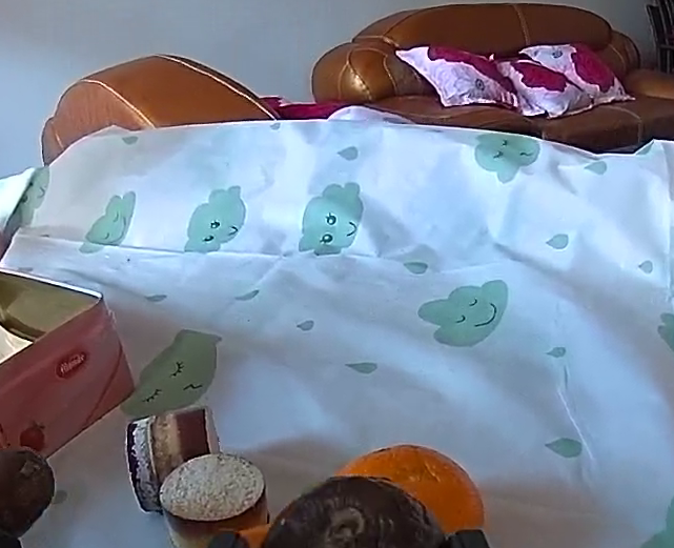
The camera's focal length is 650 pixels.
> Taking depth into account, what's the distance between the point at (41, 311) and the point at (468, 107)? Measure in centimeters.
219.2 cm
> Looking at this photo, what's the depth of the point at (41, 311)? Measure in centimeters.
33.9 cm
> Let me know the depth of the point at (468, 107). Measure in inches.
91.7 in
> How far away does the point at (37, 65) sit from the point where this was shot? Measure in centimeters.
219.9 cm
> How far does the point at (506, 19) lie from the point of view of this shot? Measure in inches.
119.5 in
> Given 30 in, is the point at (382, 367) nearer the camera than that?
Yes
